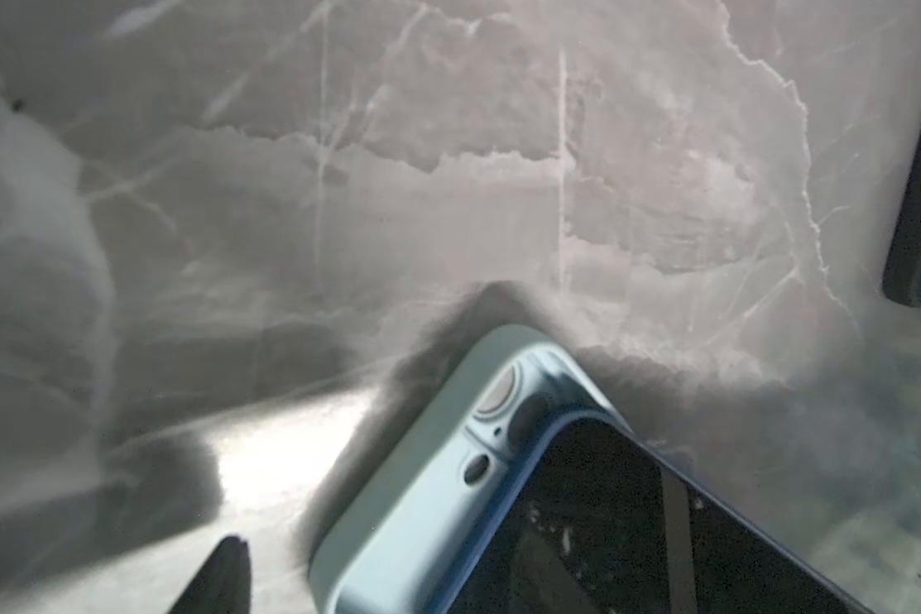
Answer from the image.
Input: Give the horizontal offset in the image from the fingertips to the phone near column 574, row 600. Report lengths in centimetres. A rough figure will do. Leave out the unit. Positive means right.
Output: 3
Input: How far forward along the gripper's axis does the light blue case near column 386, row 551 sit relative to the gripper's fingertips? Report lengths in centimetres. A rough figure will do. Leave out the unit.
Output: 2
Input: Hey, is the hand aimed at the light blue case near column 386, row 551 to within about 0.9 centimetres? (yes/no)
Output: no
